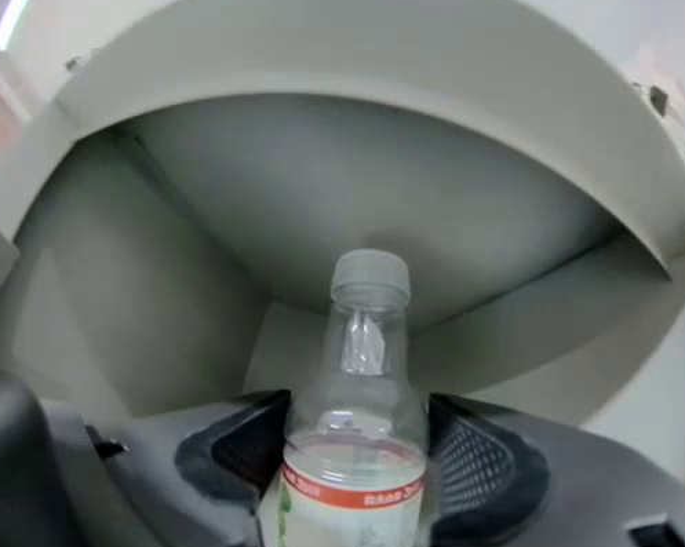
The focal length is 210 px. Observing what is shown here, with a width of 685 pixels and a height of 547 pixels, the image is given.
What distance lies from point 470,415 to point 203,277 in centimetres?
25.6

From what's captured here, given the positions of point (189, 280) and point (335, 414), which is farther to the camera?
point (189, 280)

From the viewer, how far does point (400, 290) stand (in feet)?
0.291

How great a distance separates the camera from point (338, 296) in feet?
0.301

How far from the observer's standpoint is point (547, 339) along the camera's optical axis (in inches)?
3.44

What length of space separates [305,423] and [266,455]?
0.024 meters

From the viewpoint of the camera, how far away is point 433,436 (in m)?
0.069

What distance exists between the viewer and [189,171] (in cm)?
11.0

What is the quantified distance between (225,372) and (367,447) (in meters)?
0.301

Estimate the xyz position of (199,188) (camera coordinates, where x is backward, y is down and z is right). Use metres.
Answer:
(-0.124, -0.059, -0.098)

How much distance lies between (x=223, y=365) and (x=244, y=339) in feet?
0.194

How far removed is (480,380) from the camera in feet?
0.459

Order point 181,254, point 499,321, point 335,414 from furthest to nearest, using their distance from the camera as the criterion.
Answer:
point 181,254, point 499,321, point 335,414

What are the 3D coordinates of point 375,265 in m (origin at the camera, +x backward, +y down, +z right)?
(-0.090, -0.004, 0.014)

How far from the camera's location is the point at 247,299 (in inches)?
12.26

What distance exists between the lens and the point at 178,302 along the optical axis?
0.584ft
